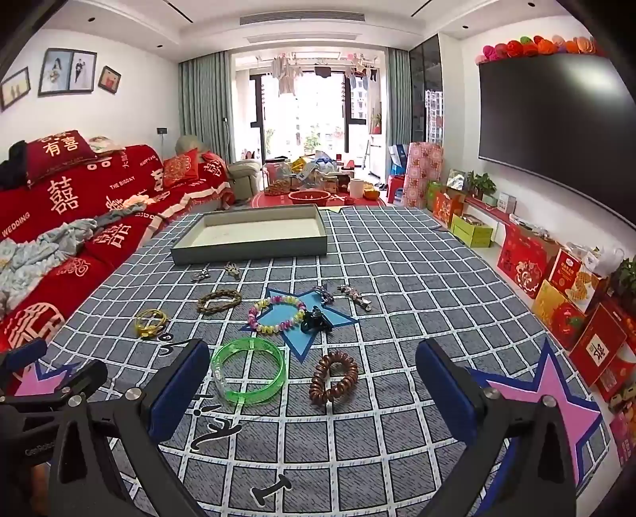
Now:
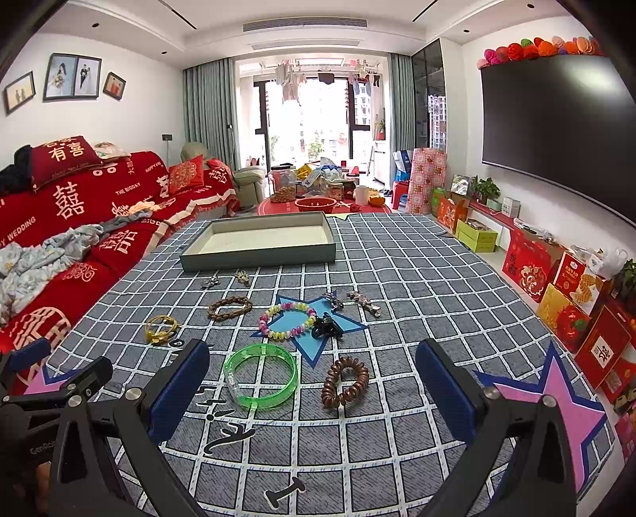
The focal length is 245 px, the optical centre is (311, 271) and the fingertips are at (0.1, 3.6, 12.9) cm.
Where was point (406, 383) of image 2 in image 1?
[396, 380]
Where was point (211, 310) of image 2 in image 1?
[201, 303]
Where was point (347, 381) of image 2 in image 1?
[336, 376]
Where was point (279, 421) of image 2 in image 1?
[266, 417]
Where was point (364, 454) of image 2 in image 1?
[352, 452]
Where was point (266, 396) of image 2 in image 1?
[253, 391]
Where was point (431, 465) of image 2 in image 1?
[421, 464]
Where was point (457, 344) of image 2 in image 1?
[450, 340]
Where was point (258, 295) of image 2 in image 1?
[248, 288]
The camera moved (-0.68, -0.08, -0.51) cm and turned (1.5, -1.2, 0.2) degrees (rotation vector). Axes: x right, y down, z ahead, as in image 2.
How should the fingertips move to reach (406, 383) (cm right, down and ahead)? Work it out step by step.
Same point in image 1: (396, 380)
Lens distortion: too large to triangulate
Depth by eye ≈ 20.7 cm
Right of the camera ≈ 9.2 cm
Down from the camera ≈ 10.9 cm
Offset = (right, down, depth) − fingertips = (9.2, 10.9, 20.7) − (0.1, 3.6, 12.9) = (9.1, 7.3, 7.8) cm
Would closing now pinch that exact spot? no
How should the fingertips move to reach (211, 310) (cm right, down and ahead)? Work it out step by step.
Same point in image 1: (201, 303)
Lens distortion: small
Corrected for the turn = (201, 303) rotated by (-1.5, 1.2, -0.2) degrees = (207, 310)
Shift in x = 207 − 211 = -4 px, too small to triangulate
Depth by eye ≈ 31.8 cm
Right of the camera ≈ -13.8 cm
Down from the camera ≈ 5.4 cm
Offset = (right, down, depth) − fingertips = (-13.8, 5.4, 31.8) − (0.1, 3.6, 12.9) = (-13.9, 1.8, 18.9) cm
Would closing now pinch that exact spot? no
